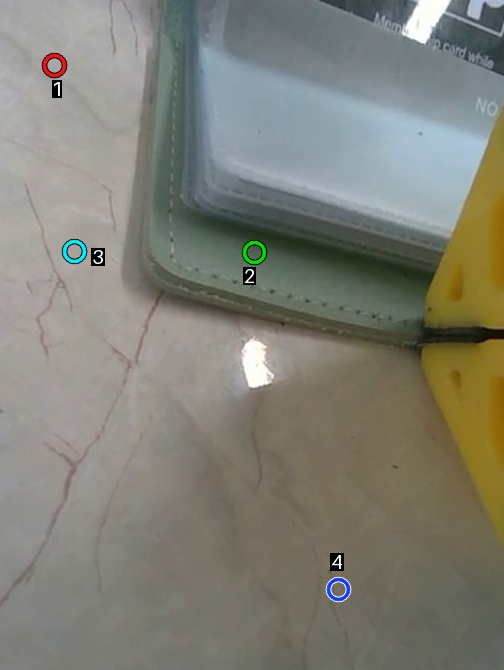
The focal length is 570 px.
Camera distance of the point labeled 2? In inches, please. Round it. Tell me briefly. Estimated at 3 inches.
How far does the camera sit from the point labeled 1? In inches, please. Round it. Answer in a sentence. It's 4 inches away.
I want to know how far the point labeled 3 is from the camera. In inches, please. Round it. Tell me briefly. 3 inches or so.
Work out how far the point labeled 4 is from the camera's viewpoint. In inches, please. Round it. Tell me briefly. Roughly 3 inches from the viewpoint.
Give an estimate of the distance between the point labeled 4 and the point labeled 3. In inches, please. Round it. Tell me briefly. ~2 inches
